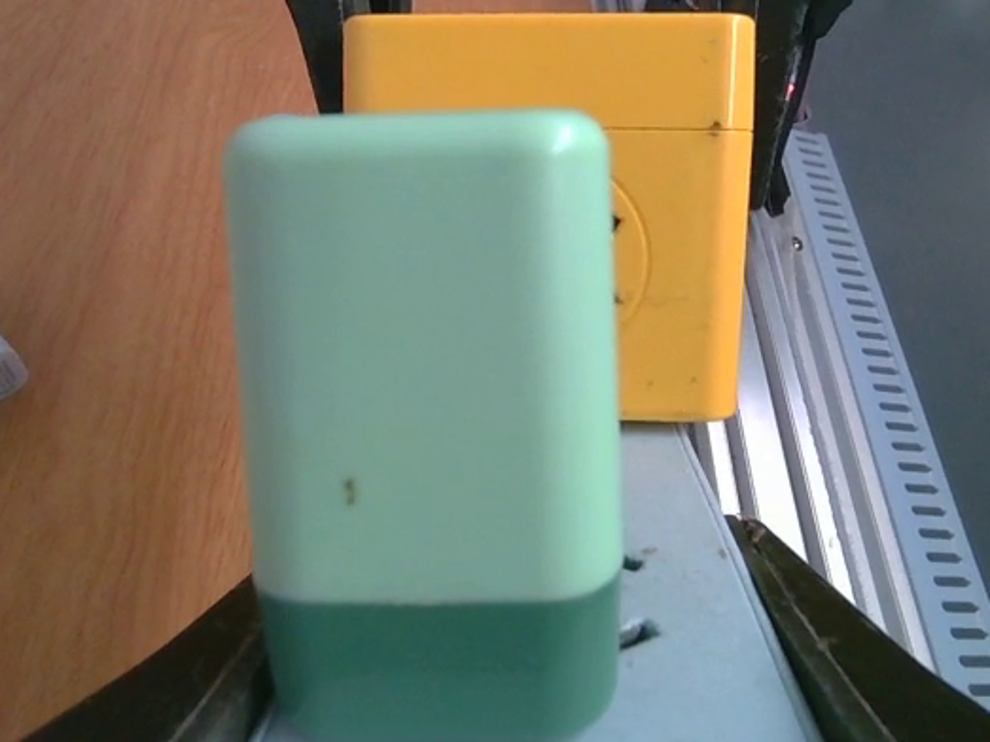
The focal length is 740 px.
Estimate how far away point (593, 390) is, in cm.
6.2
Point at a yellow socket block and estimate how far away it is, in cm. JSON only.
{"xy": [663, 80], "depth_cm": 10.2}
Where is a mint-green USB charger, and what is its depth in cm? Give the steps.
Position in the image: (423, 292)
Endpoints: (246, 436), (615, 423)
Apparent span = √((615 - 246)² + (436 - 423)²) = 369 px
Real span ≈ 3.1 cm
Depth = focal length × real span / apparent span = 740 × 3.1 / 369 = 6.2 cm
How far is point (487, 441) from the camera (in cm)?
6.1
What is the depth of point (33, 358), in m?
0.29
